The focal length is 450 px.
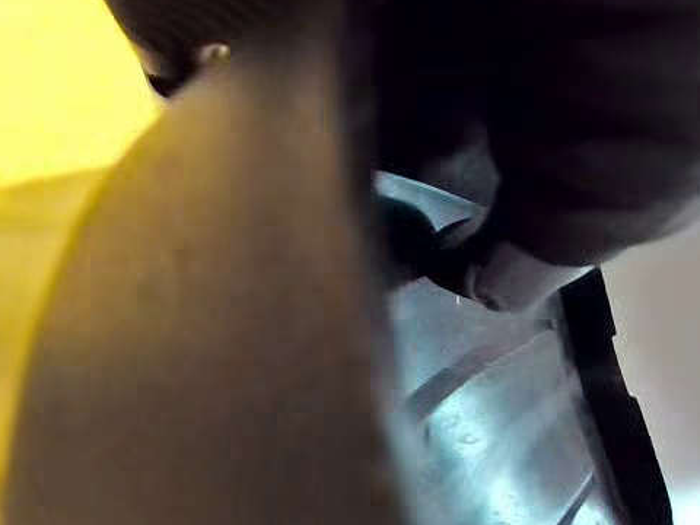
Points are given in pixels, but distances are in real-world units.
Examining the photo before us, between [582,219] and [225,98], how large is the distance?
5.0 centimetres

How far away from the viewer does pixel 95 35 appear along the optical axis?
192 millimetres

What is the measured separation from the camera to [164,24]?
64 millimetres

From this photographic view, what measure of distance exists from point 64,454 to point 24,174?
12.4 cm

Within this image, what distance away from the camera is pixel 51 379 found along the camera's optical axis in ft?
0.242

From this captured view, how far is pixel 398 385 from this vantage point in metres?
0.095

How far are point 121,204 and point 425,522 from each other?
0.270 ft

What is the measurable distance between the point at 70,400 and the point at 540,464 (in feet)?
0.381

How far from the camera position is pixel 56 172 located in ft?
0.524

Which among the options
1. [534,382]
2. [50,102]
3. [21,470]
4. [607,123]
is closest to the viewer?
[607,123]

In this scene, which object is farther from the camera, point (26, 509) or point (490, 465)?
point (490, 465)

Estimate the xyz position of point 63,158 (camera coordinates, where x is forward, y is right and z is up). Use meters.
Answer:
(0.163, -0.100, 0.036)

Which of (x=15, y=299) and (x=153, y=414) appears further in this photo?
(x=15, y=299)

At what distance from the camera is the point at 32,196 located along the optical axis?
15.4 cm

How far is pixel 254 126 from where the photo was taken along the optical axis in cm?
6.1

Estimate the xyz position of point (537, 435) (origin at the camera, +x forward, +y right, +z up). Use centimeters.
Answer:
(12.7, 5.3, -4.9)

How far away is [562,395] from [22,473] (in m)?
0.145

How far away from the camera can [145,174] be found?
2.84 inches

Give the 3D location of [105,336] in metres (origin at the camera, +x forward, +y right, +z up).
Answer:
(0.068, -0.037, -0.011)

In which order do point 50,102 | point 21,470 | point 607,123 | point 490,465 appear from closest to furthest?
point 607,123, point 21,470, point 490,465, point 50,102

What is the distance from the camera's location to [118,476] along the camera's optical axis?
5.8 cm

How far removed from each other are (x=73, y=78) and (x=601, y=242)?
0.188 metres
